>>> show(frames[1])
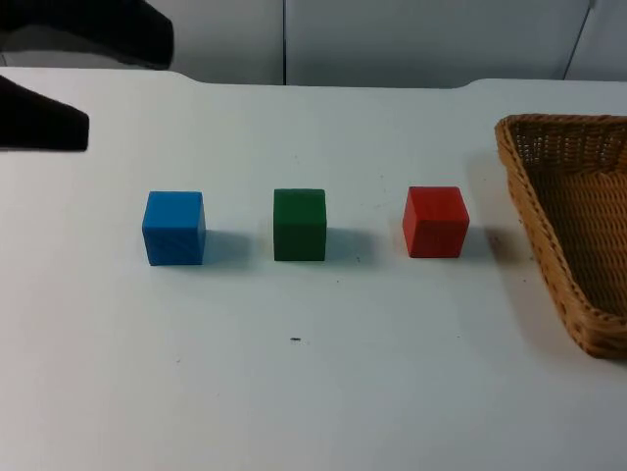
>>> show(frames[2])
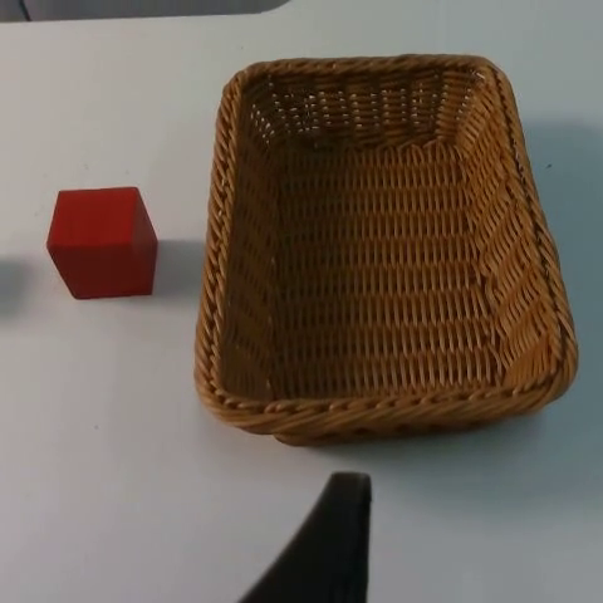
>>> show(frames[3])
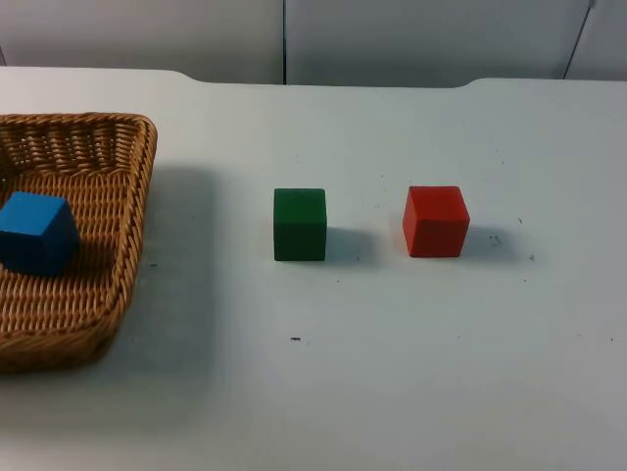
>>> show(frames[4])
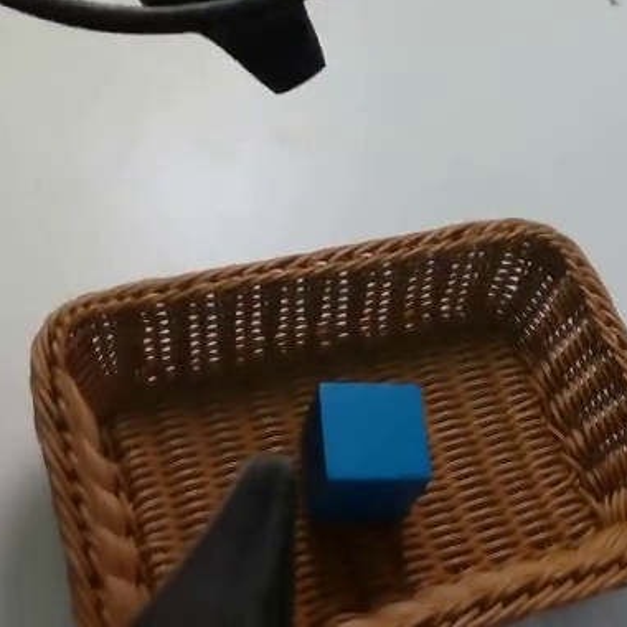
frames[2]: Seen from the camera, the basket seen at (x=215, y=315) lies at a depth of 419 millimeters.
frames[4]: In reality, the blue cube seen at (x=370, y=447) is 64 millimeters wide.
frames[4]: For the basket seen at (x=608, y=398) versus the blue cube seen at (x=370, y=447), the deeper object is the basket.
